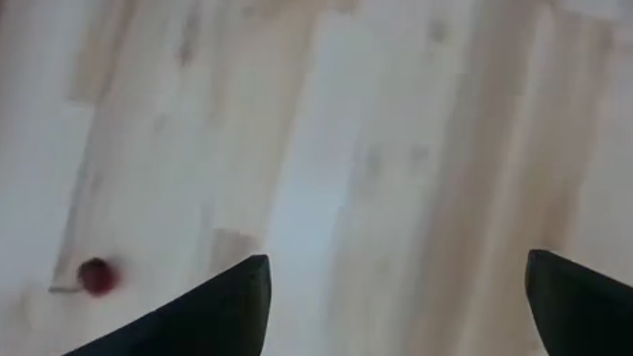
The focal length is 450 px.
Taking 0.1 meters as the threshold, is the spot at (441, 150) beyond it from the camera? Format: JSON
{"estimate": true}

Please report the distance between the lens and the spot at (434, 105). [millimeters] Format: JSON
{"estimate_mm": 266}

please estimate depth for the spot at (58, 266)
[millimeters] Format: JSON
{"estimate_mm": 304}

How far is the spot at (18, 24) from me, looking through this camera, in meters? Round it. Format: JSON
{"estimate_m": 0.33}

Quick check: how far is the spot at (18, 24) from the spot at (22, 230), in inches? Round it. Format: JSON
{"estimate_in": 6}

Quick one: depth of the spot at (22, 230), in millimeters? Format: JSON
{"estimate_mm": 311}

